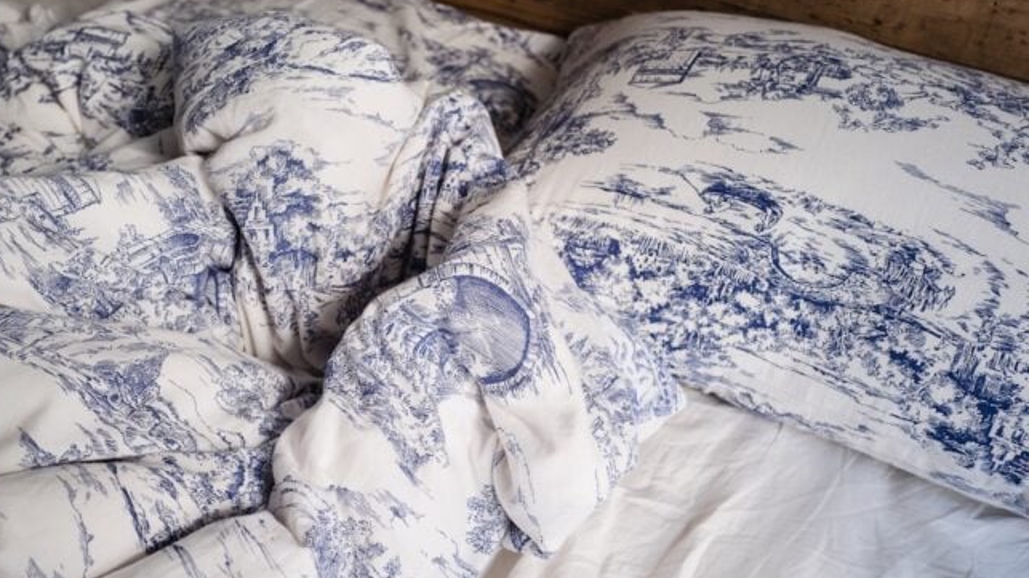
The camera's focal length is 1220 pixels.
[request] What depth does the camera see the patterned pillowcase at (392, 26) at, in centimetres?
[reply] 141.0 centimetres
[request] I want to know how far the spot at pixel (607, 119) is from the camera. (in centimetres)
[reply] 113.1 centimetres
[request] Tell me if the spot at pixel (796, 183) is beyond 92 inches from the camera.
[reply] No
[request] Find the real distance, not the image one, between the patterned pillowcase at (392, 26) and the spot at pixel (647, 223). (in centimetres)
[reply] 48.3 centimetres
